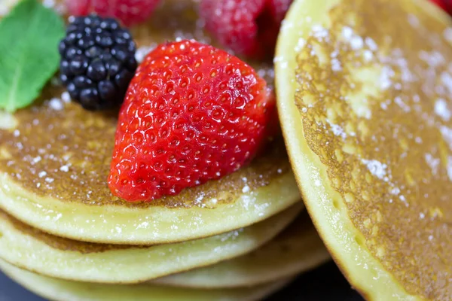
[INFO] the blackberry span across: 0.018 meters
